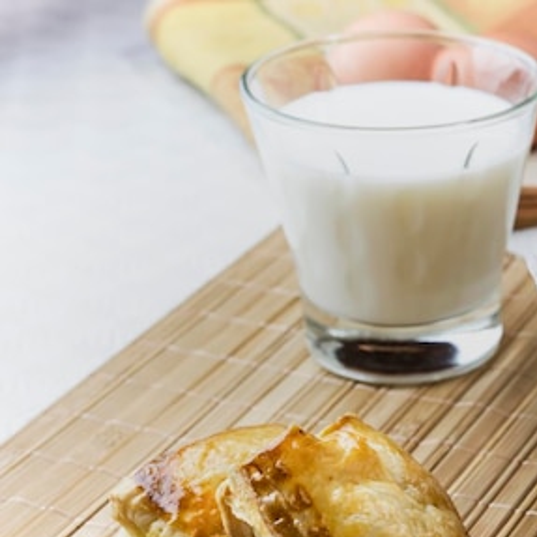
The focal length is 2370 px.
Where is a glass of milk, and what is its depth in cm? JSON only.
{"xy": [395, 193], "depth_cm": 64.4}
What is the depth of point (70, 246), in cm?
78.0
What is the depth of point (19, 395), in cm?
66.9
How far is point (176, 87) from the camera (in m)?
0.94
